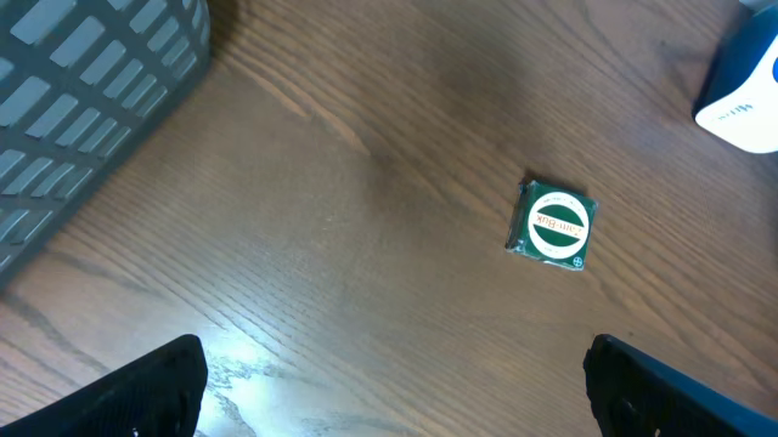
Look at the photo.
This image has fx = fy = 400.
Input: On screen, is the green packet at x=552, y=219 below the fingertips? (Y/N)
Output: N
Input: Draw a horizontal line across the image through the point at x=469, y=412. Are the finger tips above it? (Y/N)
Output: Y
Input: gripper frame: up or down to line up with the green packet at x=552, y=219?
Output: down
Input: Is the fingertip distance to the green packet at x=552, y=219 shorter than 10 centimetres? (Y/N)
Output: N
